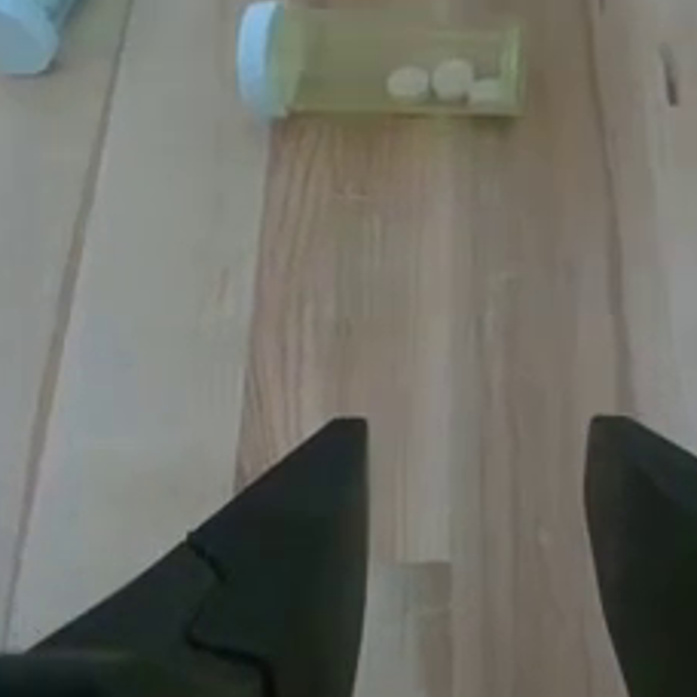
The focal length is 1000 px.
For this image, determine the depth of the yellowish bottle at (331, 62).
About 23.8 cm.

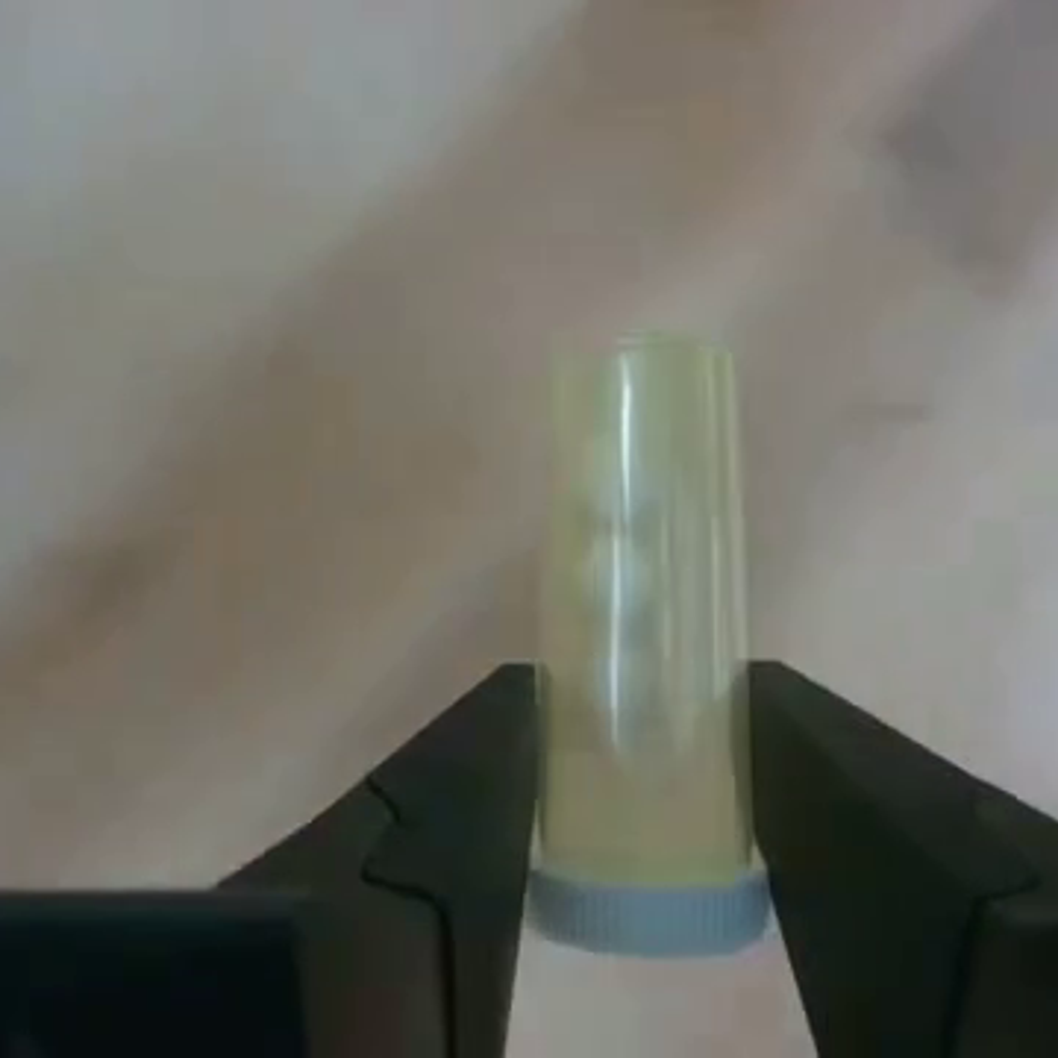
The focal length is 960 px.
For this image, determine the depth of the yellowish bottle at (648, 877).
About 10.7 cm.

